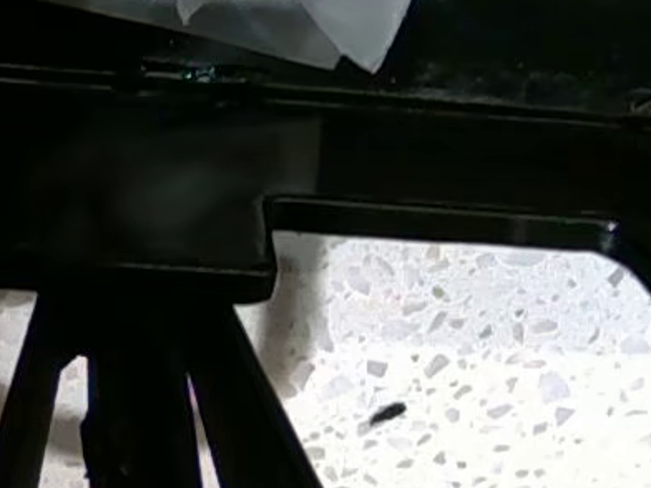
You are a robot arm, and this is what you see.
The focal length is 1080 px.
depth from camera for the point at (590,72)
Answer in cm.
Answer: Around 15.5 cm.
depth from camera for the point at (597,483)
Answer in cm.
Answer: Around 22.2 cm.
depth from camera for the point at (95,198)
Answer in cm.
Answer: Around 11.1 cm.
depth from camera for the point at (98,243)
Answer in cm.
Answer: Around 10.4 cm.
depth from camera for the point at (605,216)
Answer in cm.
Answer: Around 13.3 cm.
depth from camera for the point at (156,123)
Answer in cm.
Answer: Around 13.0 cm.
